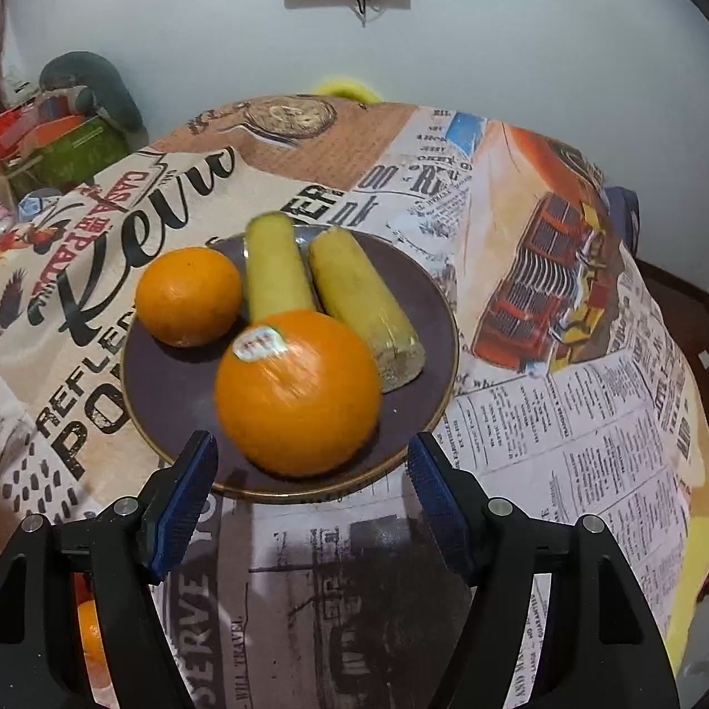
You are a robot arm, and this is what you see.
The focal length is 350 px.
distant one of the dark round plate, the orange at (x=297, y=383): the dark round plate
the orange at (x=297, y=383) physical width: 6 centimeters
estimated 3D distance, the dark round plate at (x=167, y=383) to the orange at (x=297, y=383): 10 centimeters
